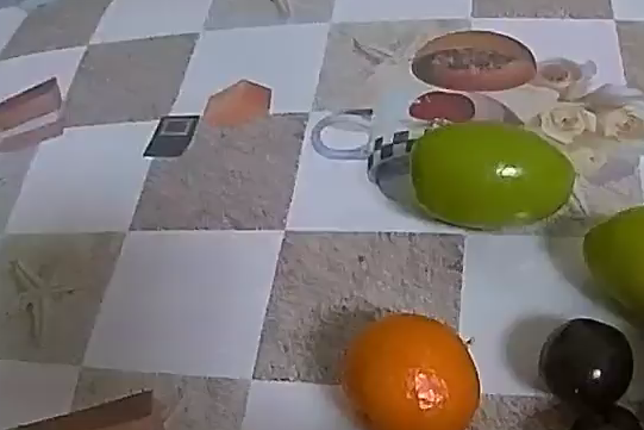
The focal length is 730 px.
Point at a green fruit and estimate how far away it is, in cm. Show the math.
Pixel: (475, 174)
Edges: (492, 123), (492, 228)
Size in pixels = 228 - 123 = 105 px
Actual size ≈ 3.6 cm
Depth = focal length × actual size / size in pixels = 730 × 3.6 / 105 = 25.0 cm
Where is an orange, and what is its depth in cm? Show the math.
Pixel: (408, 378)
Edges: (355, 413), (468, 351)
Size in pixels = √((468 - 355)² + (413 - 351)²) = 129 px
Actual size ≈ 3.5 cm
Depth = focal length × actual size / size in pixels = 730 × 3.5 / 129 = 19.8 cm
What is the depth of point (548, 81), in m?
0.288
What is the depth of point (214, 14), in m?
0.352
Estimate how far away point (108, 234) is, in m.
0.291
